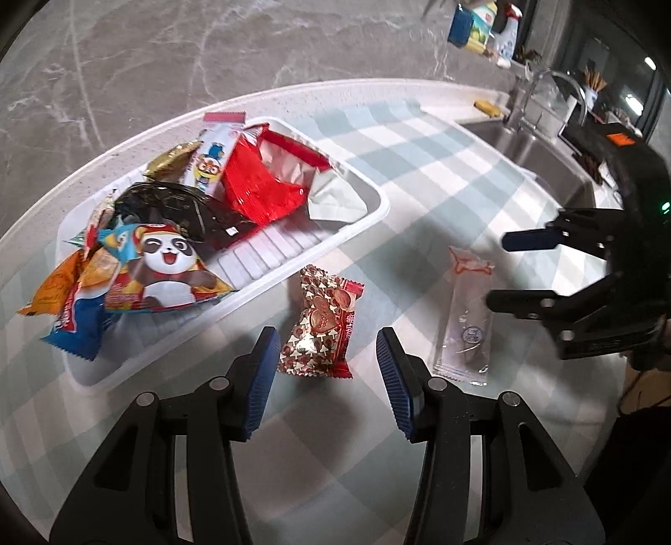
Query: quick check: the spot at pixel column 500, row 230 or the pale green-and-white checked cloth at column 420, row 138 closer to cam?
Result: For the spot at pixel column 500, row 230 versus the pale green-and-white checked cloth at column 420, row 138, closer to the camera is the spot at pixel column 500, row 230.
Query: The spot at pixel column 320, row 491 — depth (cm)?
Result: The range from the camera to the spot at pixel column 320, row 491 is 10.8 cm.
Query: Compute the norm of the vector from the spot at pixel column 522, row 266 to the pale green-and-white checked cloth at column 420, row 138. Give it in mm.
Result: Measured in 3D, the distance from the spot at pixel column 522, row 266 to the pale green-and-white checked cloth at column 420, row 138 is 238 mm.
